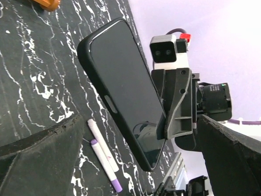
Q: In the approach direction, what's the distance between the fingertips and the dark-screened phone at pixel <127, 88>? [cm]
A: About 3.2 cm.
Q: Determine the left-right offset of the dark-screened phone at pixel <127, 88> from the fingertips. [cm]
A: Left: 1.2 cm.
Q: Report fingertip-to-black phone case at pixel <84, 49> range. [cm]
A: About 6.6 cm.
